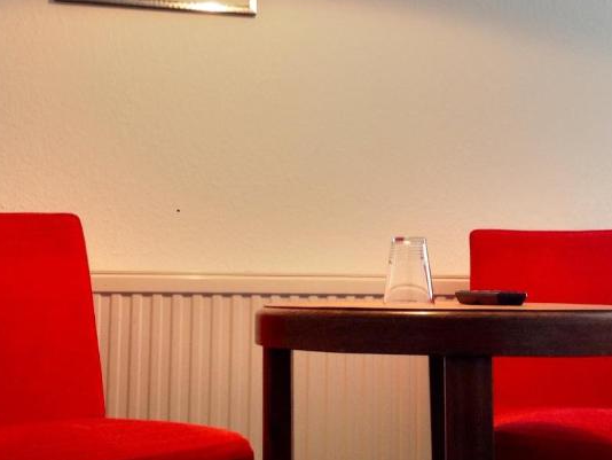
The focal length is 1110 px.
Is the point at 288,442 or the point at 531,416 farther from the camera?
the point at 531,416

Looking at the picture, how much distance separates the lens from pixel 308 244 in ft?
8.60

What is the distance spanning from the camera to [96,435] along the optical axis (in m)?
1.77

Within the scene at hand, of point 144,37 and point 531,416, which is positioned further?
point 144,37

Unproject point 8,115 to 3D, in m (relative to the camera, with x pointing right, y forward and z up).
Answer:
(-0.66, 2.45, 0.25)

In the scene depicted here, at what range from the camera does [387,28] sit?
8.87 feet

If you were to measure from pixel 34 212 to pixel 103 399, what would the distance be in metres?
0.45

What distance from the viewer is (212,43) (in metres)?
2.58

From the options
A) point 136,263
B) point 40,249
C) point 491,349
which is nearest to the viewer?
point 491,349

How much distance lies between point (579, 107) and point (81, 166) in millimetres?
1257

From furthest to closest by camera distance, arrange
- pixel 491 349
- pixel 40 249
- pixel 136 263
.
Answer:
pixel 136 263
pixel 40 249
pixel 491 349

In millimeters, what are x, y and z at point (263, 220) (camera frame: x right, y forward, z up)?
(-100, 2596, 22)

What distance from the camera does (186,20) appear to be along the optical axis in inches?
101

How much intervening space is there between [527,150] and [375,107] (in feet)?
1.35

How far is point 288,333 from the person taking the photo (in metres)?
1.70

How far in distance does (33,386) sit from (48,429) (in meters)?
0.21

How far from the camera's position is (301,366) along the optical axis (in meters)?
2.52

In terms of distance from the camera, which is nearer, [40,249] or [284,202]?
[40,249]

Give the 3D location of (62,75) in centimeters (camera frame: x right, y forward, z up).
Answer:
(-55, 248, 35)

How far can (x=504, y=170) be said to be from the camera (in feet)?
9.07

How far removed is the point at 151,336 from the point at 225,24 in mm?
743

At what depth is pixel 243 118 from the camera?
259 centimetres

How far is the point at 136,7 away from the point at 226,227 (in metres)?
0.55
